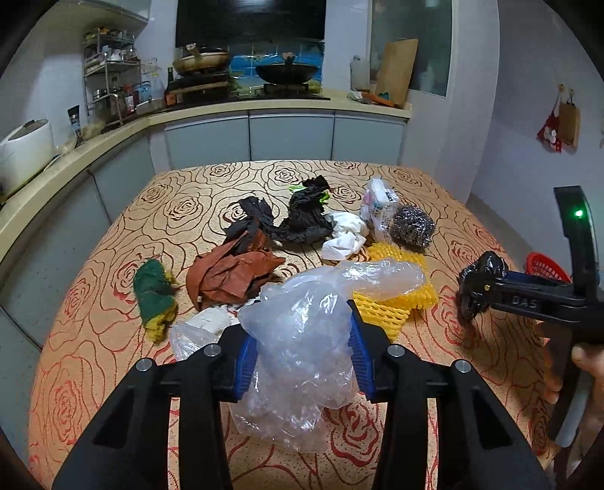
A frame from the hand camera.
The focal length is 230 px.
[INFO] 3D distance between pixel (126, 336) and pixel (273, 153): 917 mm
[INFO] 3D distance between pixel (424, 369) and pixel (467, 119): 1074 mm
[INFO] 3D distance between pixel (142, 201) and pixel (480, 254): 573 mm
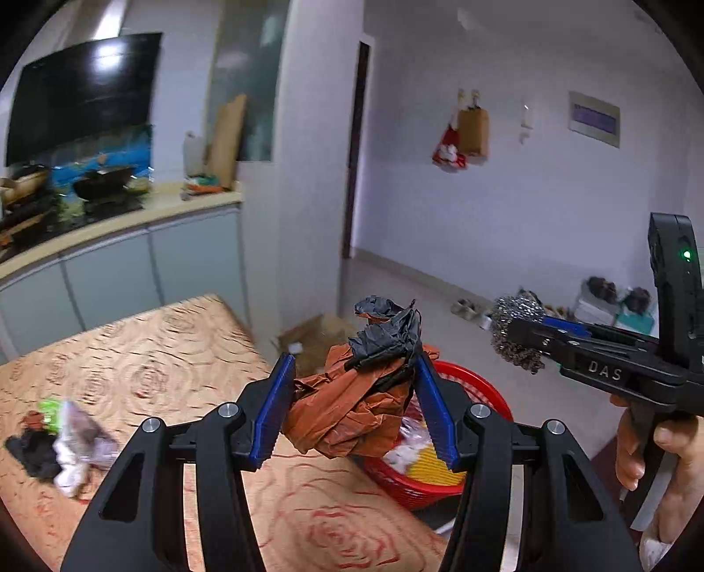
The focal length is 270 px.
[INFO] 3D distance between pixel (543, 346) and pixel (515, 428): 105 mm
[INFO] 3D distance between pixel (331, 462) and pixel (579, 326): 250 mm
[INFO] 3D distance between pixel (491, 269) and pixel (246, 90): 1806 mm
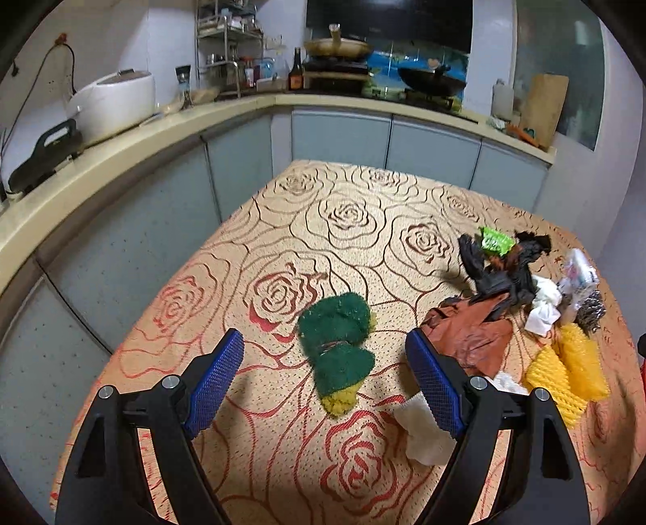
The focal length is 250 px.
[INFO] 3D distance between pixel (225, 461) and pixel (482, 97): 1679 mm
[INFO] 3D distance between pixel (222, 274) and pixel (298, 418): 146 mm
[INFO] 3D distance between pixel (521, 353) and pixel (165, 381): 249 mm
